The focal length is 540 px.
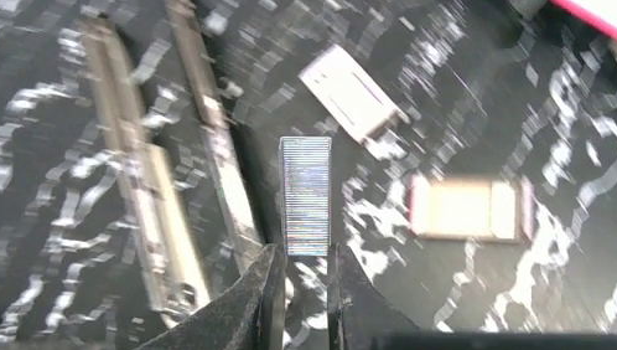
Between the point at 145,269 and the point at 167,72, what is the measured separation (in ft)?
0.561

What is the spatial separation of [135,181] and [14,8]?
0.920 feet

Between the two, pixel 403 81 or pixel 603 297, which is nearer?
pixel 603 297

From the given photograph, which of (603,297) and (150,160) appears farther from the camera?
(150,160)

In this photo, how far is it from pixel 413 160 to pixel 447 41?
0.318 feet

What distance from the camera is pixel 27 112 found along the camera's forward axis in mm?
507

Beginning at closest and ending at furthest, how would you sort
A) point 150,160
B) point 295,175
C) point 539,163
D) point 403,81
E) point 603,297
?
point 295,175
point 603,297
point 539,163
point 403,81
point 150,160

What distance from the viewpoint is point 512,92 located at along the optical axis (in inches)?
14.68

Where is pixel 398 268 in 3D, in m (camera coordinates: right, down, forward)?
(0.061, 0.063, 0.359)

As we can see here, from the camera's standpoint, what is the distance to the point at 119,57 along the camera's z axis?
0.467 metres

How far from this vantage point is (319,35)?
43.7 centimetres

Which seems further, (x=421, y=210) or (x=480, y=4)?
(x=480, y=4)

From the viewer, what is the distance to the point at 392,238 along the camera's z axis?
366mm

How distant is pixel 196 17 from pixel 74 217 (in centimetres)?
19.9

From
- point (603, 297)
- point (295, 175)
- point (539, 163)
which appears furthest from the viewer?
point (539, 163)

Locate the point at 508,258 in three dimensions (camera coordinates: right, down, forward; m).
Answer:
(0.130, 0.054, 0.339)

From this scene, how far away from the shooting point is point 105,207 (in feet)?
1.467

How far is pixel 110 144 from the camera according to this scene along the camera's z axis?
0.466 metres

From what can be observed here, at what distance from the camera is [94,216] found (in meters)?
0.448

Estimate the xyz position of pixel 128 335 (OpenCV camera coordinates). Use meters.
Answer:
(-0.135, 0.120, 0.404)

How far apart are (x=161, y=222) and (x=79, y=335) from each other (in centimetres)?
11.0

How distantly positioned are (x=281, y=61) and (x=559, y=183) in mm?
230

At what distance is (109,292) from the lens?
421 mm
